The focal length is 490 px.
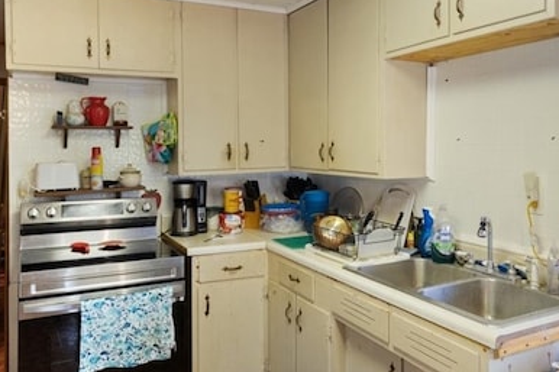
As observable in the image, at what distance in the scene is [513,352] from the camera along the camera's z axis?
4.95 feet

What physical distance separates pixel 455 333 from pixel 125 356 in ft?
5.01

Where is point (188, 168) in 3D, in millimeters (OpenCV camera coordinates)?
(-533, -105, 2900)

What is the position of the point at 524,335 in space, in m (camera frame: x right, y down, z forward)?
(0.75, 0.46, 1.53)

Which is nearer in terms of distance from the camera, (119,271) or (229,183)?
(119,271)

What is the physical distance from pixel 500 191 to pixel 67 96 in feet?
7.92

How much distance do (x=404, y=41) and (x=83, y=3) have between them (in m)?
1.69

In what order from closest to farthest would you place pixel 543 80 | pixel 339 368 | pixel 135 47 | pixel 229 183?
pixel 543 80
pixel 339 368
pixel 135 47
pixel 229 183

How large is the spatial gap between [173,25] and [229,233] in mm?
1275

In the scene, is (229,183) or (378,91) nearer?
(378,91)

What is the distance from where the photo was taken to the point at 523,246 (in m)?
2.05

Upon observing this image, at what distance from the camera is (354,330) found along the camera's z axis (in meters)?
2.21

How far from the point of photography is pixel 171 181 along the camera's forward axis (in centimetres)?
317

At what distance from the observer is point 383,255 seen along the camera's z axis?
7.75 feet

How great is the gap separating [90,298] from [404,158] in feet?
5.32

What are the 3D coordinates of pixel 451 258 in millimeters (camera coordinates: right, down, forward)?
(774, 324, 2234)

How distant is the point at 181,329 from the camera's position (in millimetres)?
2508

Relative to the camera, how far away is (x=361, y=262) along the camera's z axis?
2251 mm

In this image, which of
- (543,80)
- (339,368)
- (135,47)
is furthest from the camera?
(135,47)

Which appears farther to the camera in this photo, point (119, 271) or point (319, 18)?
point (319, 18)

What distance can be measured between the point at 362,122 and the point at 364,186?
609mm

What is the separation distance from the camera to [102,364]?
2301mm

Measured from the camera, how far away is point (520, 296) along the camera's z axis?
6.27ft
